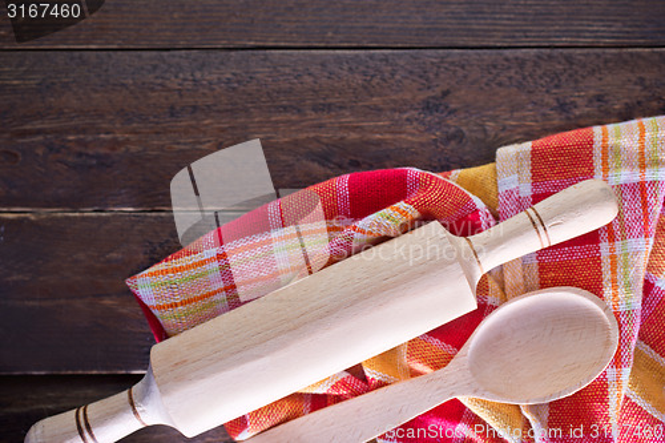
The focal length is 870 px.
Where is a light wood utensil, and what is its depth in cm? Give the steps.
Pixel: (325, 323)
Endpoints: (25, 439), (612, 196)
Size in pixels = sqrt((612 - 25)^2 + (439 - 196)^2) = 635 px
Actual size ≈ 38.0 cm
Depth = focal length * actual size / size in pixels = 870 * 38.0 / 635 = 52.1 cm
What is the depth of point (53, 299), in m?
0.631
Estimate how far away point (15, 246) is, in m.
0.634
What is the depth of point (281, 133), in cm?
63.3
